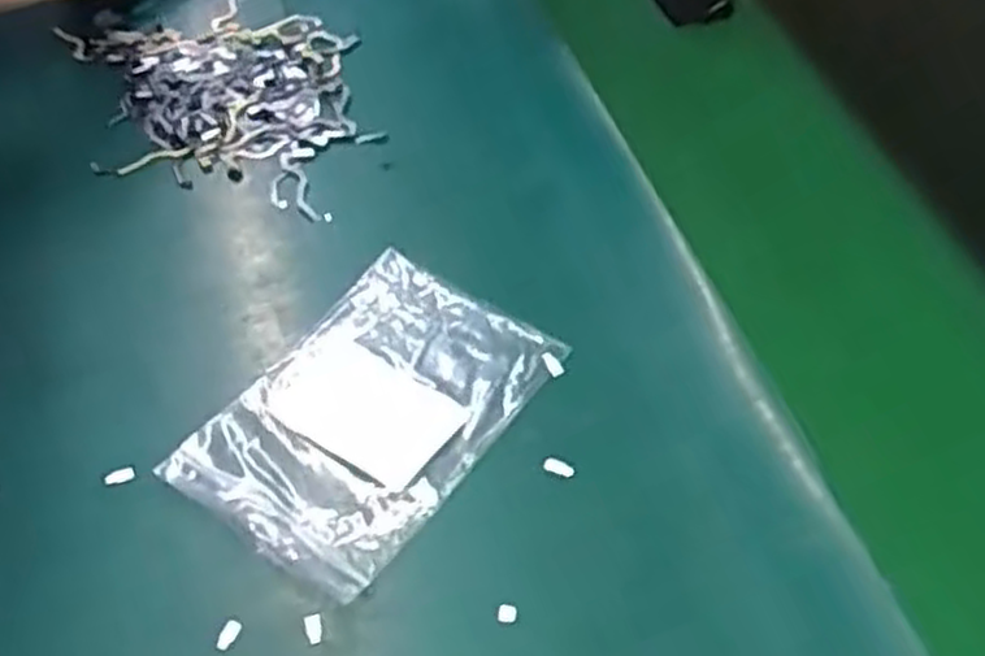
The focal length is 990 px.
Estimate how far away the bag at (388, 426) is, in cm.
41.5
